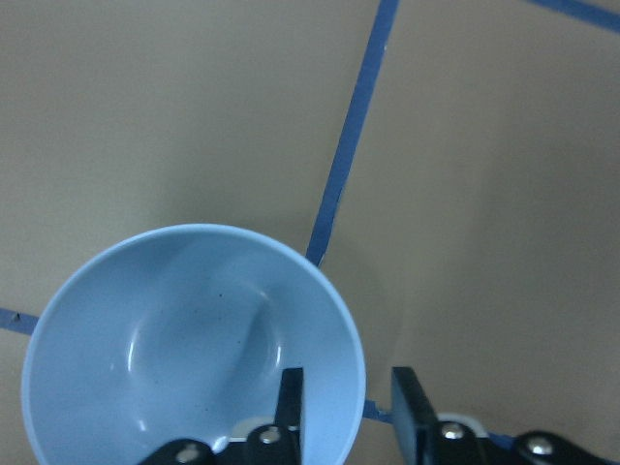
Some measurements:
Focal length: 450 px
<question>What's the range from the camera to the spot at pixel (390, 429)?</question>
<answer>In this image, the depth of the spot at pixel (390, 429) is roughly 24.3 centimetres.</answer>
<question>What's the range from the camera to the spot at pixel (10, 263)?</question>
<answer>In this image, the depth of the spot at pixel (10, 263) is roughly 22.6 centimetres.</answer>
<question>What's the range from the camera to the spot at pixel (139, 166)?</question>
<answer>In this image, the depth of the spot at pixel (139, 166) is roughly 22.8 centimetres.</answer>
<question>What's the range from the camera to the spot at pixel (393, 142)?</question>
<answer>In this image, the depth of the spot at pixel (393, 142) is roughly 23.6 centimetres.</answer>
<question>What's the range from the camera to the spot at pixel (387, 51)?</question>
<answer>In this image, the depth of the spot at pixel (387, 51) is roughly 23.3 centimetres.</answer>
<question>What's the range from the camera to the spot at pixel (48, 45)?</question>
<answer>In this image, the depth of the spot at pixel (48, 45) is roughly 22.3 centimetres.</answer>
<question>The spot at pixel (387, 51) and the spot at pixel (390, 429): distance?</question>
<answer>Measured point to point, the spot at pixel (387, 51) and the spot at pixel (390, 429) are 20.1 centimetres apart.</answer>
